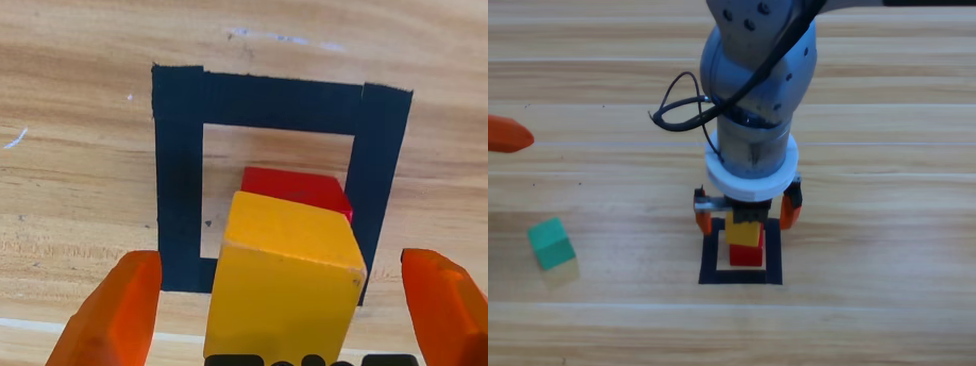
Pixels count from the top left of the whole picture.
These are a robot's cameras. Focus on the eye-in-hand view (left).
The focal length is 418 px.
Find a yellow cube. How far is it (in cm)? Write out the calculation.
Pixel: (288, 280)
Opposite edges: (216, 272), (357, 300)
Size in the image = √((357 - 216)² + (300 - 272)²) = 144 px
Actual size ≈ 3.8 cm
Depth = focal length · actual size / size in the image = 418 · 3.8 / 144 = 11.0 cm
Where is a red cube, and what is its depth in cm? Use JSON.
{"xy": [297, 188], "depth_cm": 16.3}
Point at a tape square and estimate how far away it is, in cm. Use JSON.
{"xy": [276, 89], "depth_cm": 16.4}
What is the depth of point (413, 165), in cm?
17.6
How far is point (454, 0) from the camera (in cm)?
14.9
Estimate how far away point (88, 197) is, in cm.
18.5
